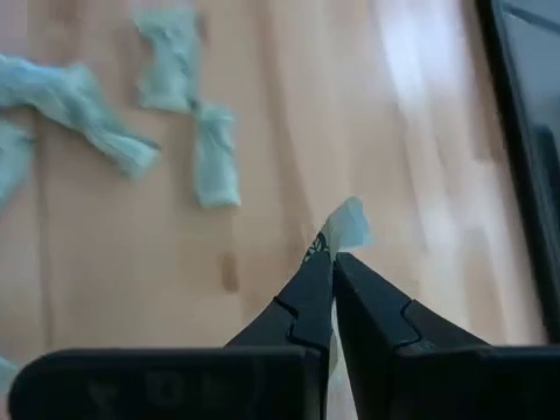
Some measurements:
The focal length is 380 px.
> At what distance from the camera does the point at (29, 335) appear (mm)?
163
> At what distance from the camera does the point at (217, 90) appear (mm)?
220
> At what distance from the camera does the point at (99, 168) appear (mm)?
186
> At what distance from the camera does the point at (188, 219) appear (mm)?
200
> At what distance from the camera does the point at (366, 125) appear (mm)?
267
